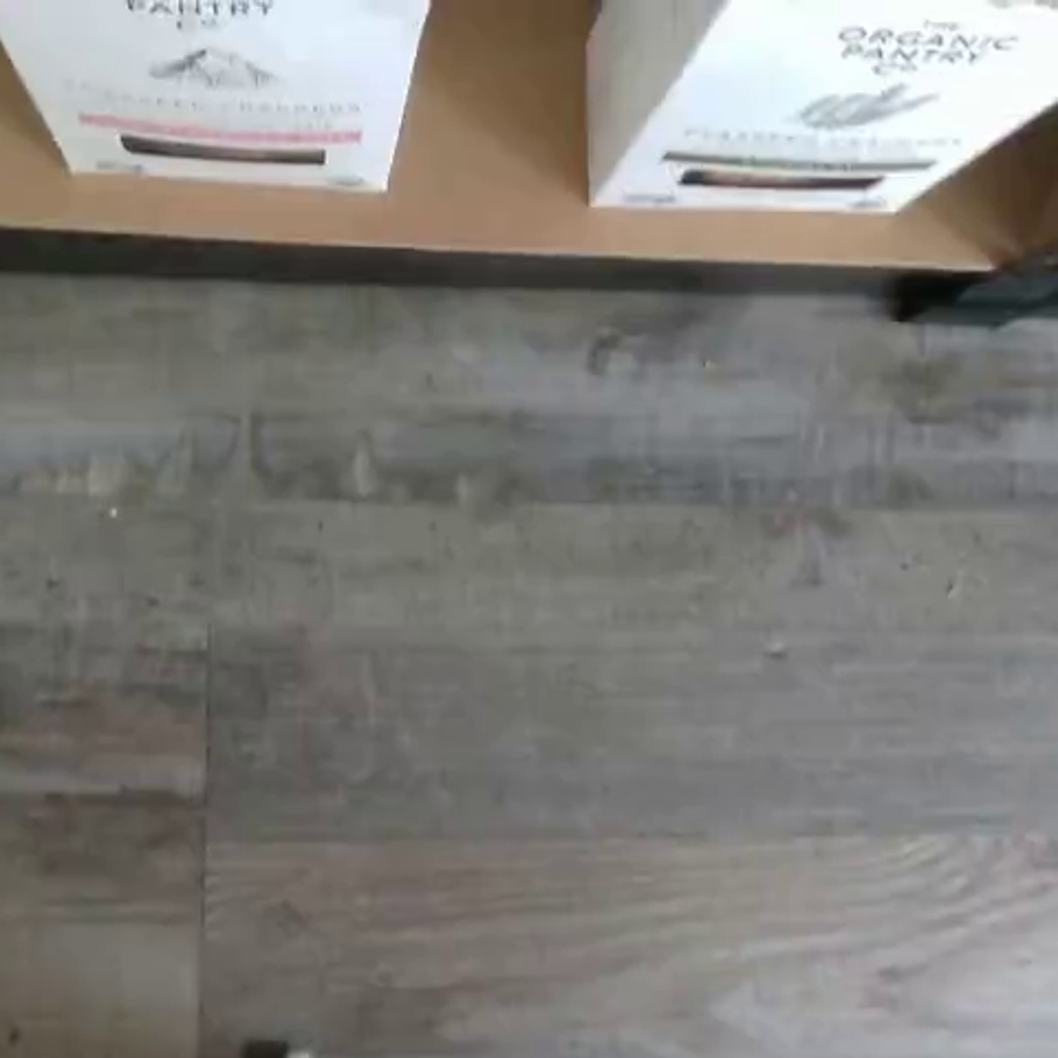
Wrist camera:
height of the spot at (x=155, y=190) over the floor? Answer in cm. roughly 7 cm
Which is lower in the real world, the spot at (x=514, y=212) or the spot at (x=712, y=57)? the spot at (x=514, y=212)
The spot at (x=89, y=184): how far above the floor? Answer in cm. roughly 7 cm
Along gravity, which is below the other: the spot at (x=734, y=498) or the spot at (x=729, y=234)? the spot at (x=734, y=498)
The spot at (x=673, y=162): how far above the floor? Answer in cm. roughly 13 cm
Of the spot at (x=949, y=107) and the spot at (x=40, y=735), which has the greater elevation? the spot at (x=949, y=107)
